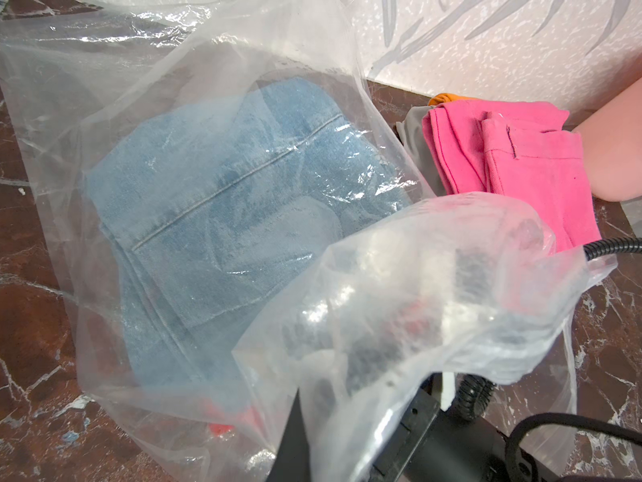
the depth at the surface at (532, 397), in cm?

about 36.5cm

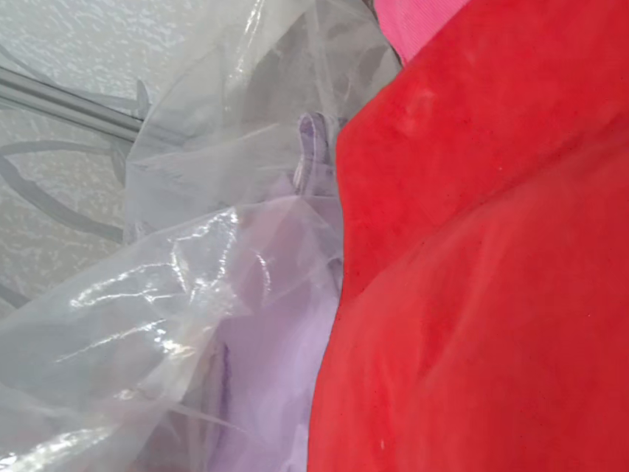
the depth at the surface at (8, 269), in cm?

about 79.2cm

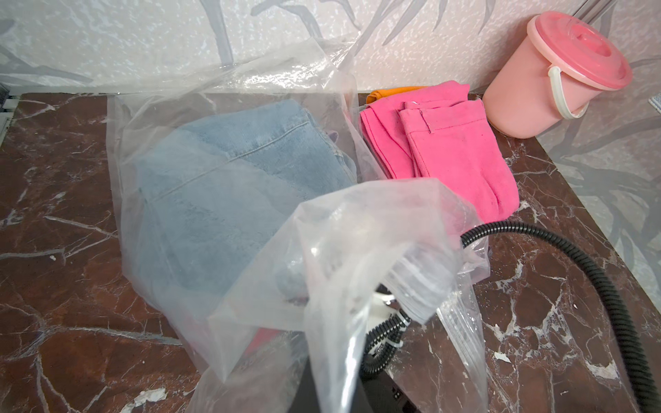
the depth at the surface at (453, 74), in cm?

about 63.0cm

